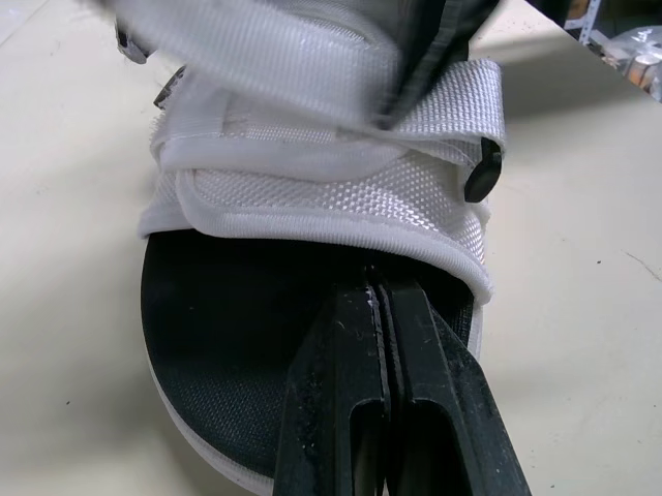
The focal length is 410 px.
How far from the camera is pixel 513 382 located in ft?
0.323

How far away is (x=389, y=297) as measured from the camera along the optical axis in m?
0.074

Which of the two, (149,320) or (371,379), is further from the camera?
(149,320)

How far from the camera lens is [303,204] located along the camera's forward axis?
0.088 m

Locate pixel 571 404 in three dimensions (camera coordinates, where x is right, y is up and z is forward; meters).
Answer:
(0.056, -0.038, 0.096)

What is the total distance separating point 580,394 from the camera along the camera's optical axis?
97mm

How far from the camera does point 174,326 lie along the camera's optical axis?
0.105 metres

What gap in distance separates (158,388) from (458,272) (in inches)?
3.03

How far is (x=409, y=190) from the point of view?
9.2cm

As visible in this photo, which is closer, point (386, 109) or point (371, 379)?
point (371, 379)

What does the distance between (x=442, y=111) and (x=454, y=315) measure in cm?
4.7

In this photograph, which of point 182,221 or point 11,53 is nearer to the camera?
point 182,221

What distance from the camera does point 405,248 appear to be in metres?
0.086

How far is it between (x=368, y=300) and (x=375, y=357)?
0.49 inches

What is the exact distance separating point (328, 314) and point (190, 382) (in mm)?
45

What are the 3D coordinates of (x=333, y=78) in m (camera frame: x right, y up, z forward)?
(0.000, 0.034, 0.083)

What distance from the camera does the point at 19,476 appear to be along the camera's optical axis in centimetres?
9.3

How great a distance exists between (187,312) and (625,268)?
123mm

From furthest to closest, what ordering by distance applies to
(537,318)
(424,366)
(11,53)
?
(11,53)
(537,318)
(424,366)

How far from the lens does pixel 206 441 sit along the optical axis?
3.47 inches

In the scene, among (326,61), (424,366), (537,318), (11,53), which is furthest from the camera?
(11,53)

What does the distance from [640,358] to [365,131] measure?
3.50 inches

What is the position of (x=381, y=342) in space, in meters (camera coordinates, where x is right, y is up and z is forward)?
(0.008, -0.015, 0.066)
